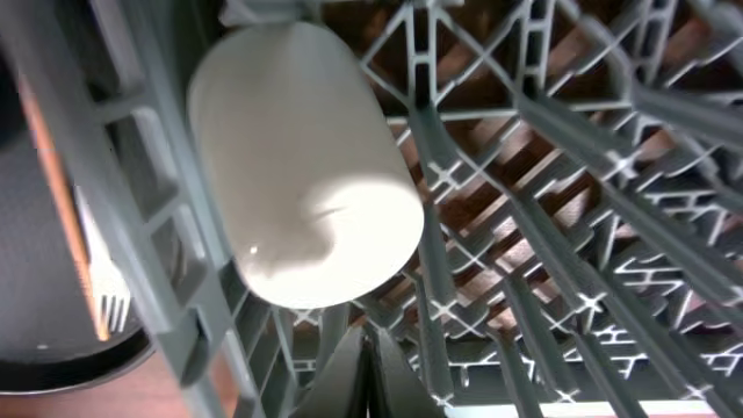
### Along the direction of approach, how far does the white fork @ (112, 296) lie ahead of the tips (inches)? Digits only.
5.3

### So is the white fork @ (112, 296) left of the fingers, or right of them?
left

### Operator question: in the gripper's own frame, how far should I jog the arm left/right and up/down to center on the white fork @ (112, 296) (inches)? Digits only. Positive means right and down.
[-7.0, 3.6]

